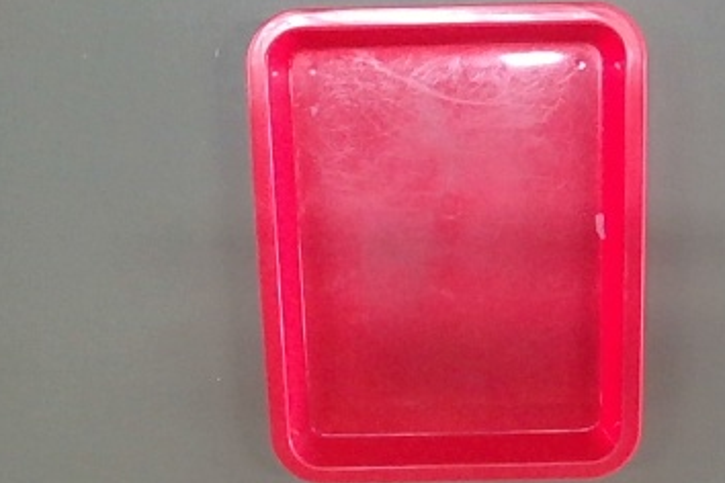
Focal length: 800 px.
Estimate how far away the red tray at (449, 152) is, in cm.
56.2
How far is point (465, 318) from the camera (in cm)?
58.2
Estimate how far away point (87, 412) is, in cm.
59.5
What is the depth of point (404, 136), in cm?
56.1
